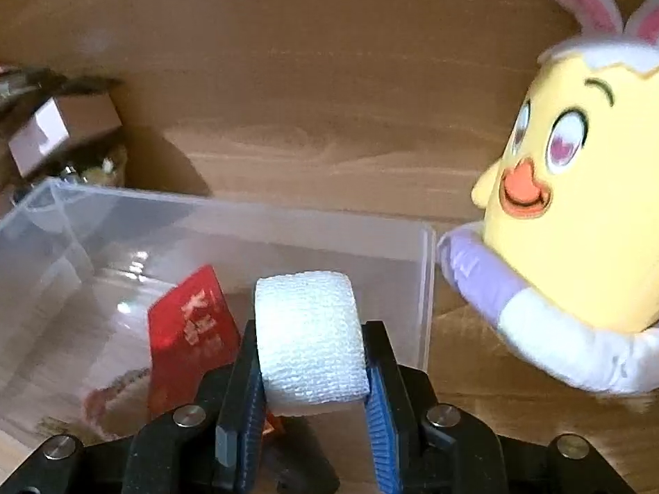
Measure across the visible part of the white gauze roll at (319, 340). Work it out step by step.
Actual span ~ 2.5 cm
Edge pixels: (257, 350), (361, 335)
Span in the image = sqrt((361 - 257)**2 + (350 - 335)**2) = 105 px
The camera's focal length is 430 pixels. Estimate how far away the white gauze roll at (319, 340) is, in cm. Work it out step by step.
Depth = focal length * actual span / span in the image = 430 * 2.5 / 105 = 10.2 cm
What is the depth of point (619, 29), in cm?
16.6
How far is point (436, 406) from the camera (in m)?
0.081
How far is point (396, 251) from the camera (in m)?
0.226
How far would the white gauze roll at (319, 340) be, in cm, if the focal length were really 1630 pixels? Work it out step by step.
Depth = focal length * actual span / span in the image = 1630 * 2.5 / 105 = 38.8 cm
